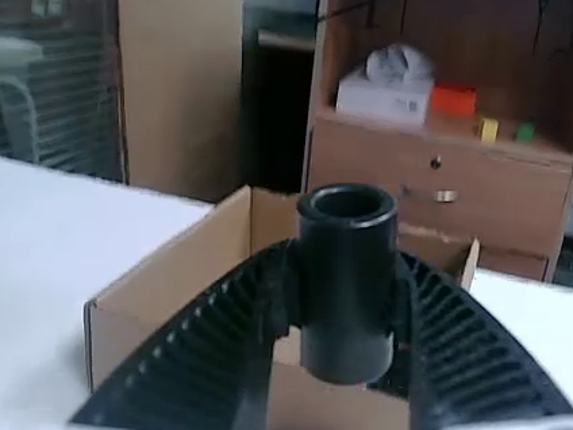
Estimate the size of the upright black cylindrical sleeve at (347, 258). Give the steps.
Actual size ≈ 4.5 cm
Opposite edges: (347, 183), (347, 384)
Apparent size = 384 − 183 = 201 px
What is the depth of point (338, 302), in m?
0.128
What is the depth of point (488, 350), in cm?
10.0
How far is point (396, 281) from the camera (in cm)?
13.1
